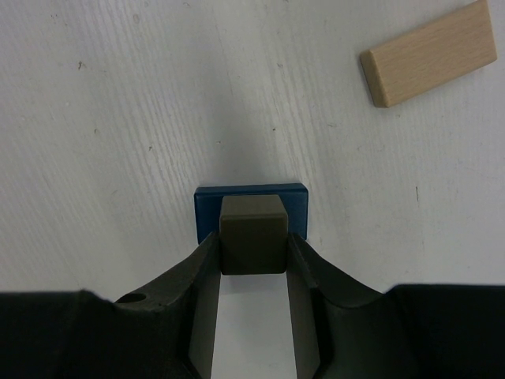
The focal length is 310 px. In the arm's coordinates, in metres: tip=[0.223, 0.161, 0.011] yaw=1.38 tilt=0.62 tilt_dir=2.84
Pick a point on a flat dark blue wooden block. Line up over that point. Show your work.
Flat dark blue wooden block: pixel (251, 190)
Going straight down, the gripper lands at: (255, 231)
Error right in the image ≈ -0.001 m
Error up in the image ≈ 0.016 m
Image right, in the arm's axes = (cos(yaw), sin(yaw)) = (cos(1.38), sin(1.38)) = (0.190, 0.982)
Image up, in the arm's axes = (-sin(yaw), cos(yaw)) = (-0.982, 0.190)
Move = error right · image right + error up · image up = -0.001 · (0.190, 0.982) + 0.016 · (-0.982, 0.190) = (-0.016, 0.002) m
Goal = tip + move = (0.223, 0.161) + (-0.016, 0.002) = (0.207, 0.163) m
Length of the move = √((-0.016)² + 0.002²) = 0.016 m
Already lined up (within 0.02 m)? 0.016 < 0.02, so yes
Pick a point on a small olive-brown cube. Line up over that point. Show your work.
Small olive-brown cube: pixel (252, 229)
Going straight down, the gripper lands at: (255, 231)
Error right in the image ≈ -0.003 m
Error up in the image ≈ 0.009 m
Image right, in the arm's axes = (cos(yaw), sin(yaw)) = (cos(1.38), sin(1.38)) = (0.190, 0.982)
Image up, in the arm's axes = (-sin(yaw), cos(yaw)) = (-0.982, 0.190)
Move = error right · image right + error up · image up = -0.003 · (0.190, 0.982) + 0.009 · (-0.982, 0.190) = (-0.009, -0.001) m
Goal = tip + move = (0.223, 0.161) + (-0.009, -0.001) = (0.214, 0.160) m
Length of the move = √((-0.009)² + (-0.001)²) = 0.009 m
Already lined up (within 0.02 m)? 0.009 < 0.02, so yes
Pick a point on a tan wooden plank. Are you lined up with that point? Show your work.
Tan wooden plank: pixel (430, 54)
Going straight down, the gripper lands at: (255, 231)
Error right in the image ≈ 0.084 m
Error up in the image ≈ 0.082 m
Image right, in the arm's axes = (cos(yaw), sin(yaw)) = (cos(1.38), sin(1.38)) = (0.190, 0.982)
Image up, in the arm's axes = (-sin(yaw), cos(yaw)) = (-0.982, 0.190)
Move = error right · image right + error up · image up = 0.084 · (0.190, 0.982) + 0.082 · (-0.982, 0.190) = (-0.065, 0.098) m
Goal = tip + move = (0.223, 0.161) + (-0.065, 0.098) = (0.158, 0.259) m
Length of the move = √((-0.065)² + 0.098²) = 0.118 m
Lined up (within 0.02 m)? 0.118 ≥ 0.02, so no
